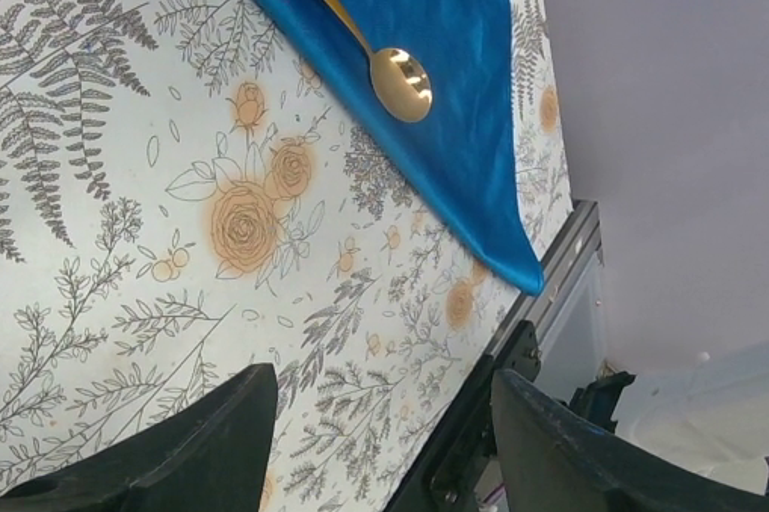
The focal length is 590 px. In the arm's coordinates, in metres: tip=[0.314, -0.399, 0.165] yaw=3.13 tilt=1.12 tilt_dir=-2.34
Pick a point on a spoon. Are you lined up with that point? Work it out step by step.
Spoon: at (401, 82)
Going straight down, the gripper lands at: (89, 318)
Offset right in the image: about 0.173 m
Offset up in the image: about 0.114 m
Image right, in the arm's axes = (cos(yaw), sin(yaw)) = (cos(3.13), sin(3.13)) = (-1.000, 0.012)
Image up, in the arm's axes = (-sin(yaw), cos(yaw)) = (-0.012, -1.000)
Move = offset right * image right + offset up * image up = 0.173 * (-1.000, 0.012) + 0.114 * (-0.012, -1.000) = (-0.174, -0.112) m
New position = tip + move = (0.314, -0.399) + (-0.174, -0.112) = (0.140, -0.511) m
Distance to move = sqrt((-0.174)^2 + (-0.112)^2) = 0.207 m
Lined up (within 0.02 m)? 0.207 >= 0.02, so no
